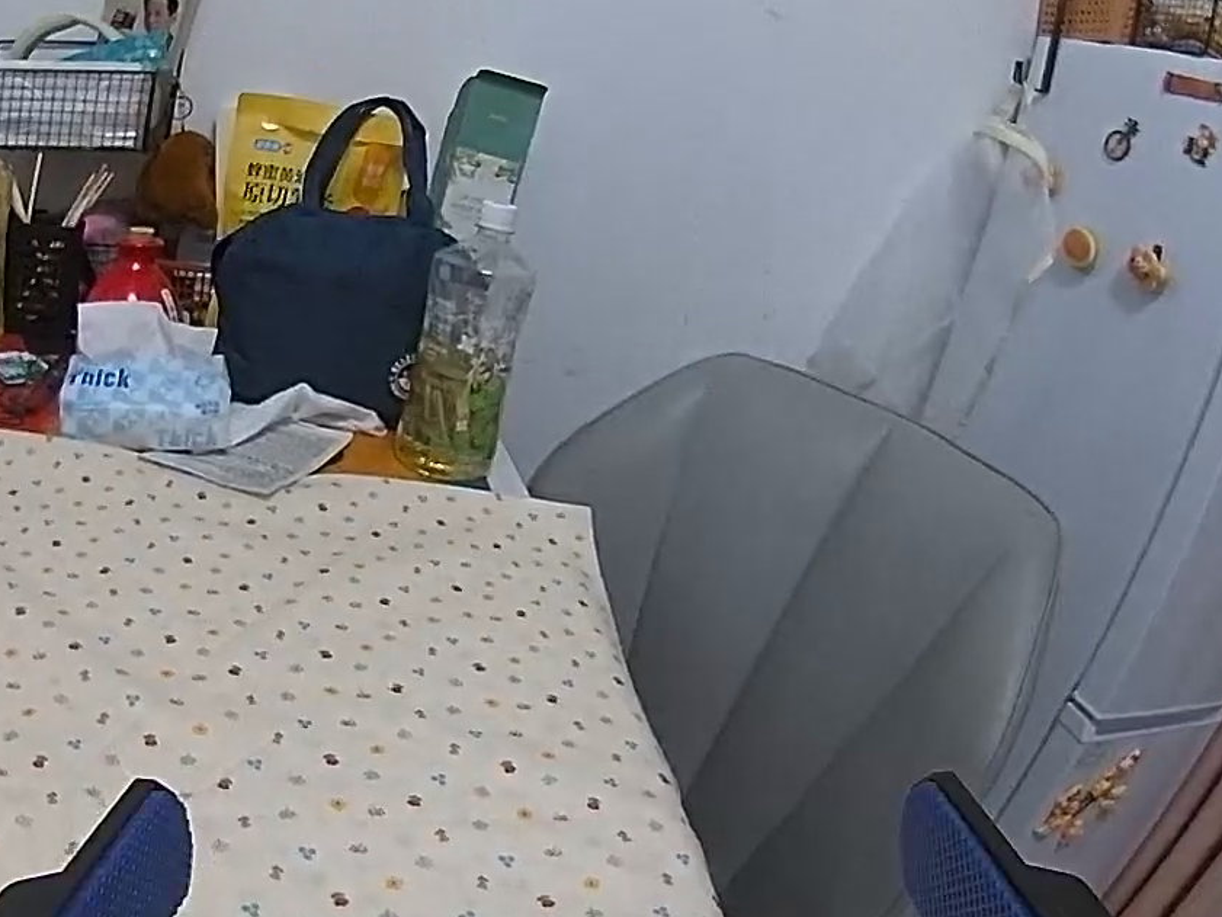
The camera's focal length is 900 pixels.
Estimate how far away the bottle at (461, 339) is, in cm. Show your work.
Physical size ≈ 7.6 cm
Endpoints: (422, 331), (513, 350)
Size in pixels = √((513 - 422)² + (350 - 331)²) = 93 px
Distance = focal length × physical size / size in pixels = 900 × 7.6 / 93 = 73.5 cm
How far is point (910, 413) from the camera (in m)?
1.287
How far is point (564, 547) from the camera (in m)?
0.692
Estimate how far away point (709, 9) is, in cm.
99.9
